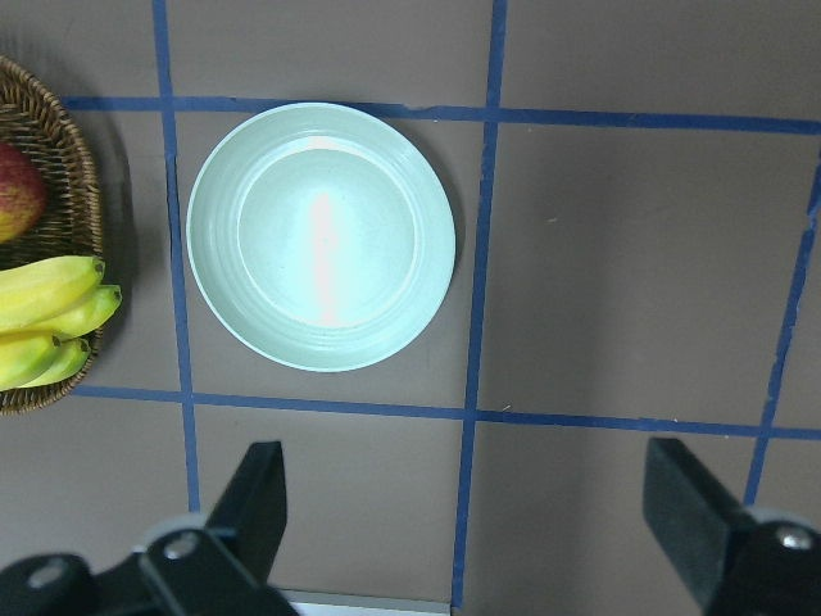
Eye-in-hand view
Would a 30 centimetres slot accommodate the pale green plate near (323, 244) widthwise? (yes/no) yes
